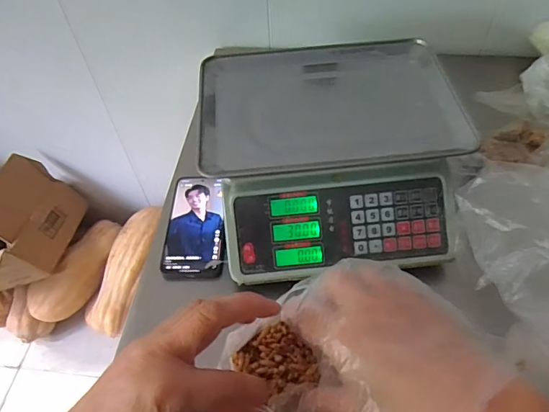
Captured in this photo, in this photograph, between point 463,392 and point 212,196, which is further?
point 212,196

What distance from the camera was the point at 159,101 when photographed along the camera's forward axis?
1.11m

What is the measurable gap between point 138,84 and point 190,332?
94.3cm

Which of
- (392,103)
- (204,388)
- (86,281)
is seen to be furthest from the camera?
(86,281)

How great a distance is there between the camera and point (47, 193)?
47.39 inches

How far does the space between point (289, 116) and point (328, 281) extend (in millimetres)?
339

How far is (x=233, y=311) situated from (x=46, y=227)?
43.10 inches

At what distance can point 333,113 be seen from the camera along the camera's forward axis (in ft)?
1.89

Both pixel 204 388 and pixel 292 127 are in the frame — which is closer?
pixel 204 388

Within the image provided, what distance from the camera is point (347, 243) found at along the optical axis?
523mm

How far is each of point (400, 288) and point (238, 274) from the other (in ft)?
0.94

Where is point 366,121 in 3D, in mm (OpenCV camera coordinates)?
(118, -109, 559)

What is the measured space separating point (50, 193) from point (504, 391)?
1253 mm

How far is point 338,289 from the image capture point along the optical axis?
266 millimetres

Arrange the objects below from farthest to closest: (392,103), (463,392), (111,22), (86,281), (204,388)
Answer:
1. (86,281)
2. (111,22)
3. (392,103)
4. (204,388)
5. (463,392)

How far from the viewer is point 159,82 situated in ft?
3.57

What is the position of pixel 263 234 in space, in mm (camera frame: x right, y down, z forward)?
(-13, 34, 524)

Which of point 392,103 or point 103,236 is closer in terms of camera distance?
point 392,103

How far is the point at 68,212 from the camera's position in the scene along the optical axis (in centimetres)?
122.9

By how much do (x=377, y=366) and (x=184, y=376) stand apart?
0.10 meters

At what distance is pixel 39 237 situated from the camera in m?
1.14

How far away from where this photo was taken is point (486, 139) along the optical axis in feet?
2.07

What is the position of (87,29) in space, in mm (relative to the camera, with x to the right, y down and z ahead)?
(-392, -371, 913)
